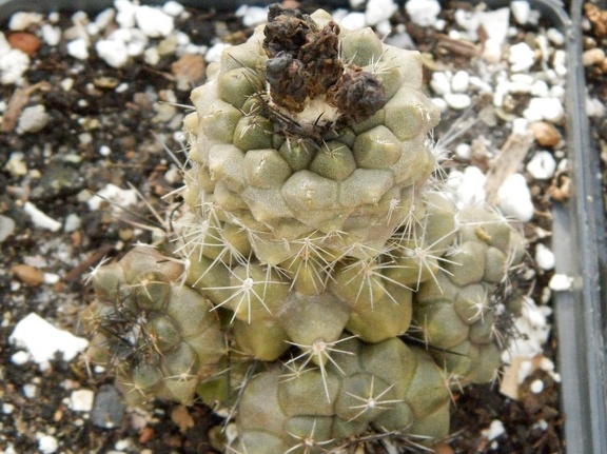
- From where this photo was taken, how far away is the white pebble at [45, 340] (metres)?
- 0.173 m
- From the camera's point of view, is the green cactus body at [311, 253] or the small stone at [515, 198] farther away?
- the small stone
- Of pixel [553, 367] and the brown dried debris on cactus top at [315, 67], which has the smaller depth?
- the brown dried debris on cactus top at [315, 67]
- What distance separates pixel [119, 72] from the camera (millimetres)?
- 192 mm
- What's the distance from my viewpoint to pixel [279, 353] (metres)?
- 0.151 m
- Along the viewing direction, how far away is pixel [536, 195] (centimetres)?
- 18.8 cm
